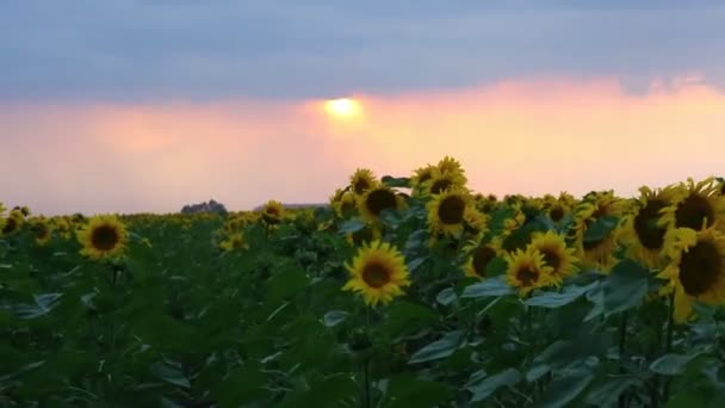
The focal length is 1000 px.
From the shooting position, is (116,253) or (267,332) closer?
(267,332)

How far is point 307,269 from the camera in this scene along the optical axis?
763 cm

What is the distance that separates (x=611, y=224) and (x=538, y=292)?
100cm

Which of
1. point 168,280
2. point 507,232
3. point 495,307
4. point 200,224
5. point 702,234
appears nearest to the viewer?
point 702,234

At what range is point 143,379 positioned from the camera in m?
5.71

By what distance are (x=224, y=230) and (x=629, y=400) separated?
1058 centimetres

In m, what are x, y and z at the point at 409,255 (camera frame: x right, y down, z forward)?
(0.28, 0.31, 6.04)

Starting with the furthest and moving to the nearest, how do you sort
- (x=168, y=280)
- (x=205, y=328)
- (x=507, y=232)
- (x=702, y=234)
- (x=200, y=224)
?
(x=200, y=224) > (x=168, y=280) > (x=205, y=328) > (x=507, y=232) > (x=702, y=234)

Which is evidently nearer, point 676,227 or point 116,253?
point 676,227

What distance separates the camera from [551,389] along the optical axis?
9.43 ft

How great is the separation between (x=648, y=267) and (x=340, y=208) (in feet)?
15.1

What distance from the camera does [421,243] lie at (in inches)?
237

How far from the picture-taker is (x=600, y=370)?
2.80m

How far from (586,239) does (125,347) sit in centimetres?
327

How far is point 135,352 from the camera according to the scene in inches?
210

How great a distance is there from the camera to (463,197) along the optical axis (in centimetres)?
593

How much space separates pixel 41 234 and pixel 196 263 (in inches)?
119

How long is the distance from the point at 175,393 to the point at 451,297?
3.07m

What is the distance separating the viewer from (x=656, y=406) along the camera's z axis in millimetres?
3064

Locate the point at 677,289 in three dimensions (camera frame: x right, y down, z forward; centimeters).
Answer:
(86, 23, 275)

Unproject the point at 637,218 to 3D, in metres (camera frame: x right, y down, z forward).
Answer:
(0.87, 0.05, 3.15)

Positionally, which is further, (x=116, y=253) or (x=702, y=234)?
(x=116, y=253)

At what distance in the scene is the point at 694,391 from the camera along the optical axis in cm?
252
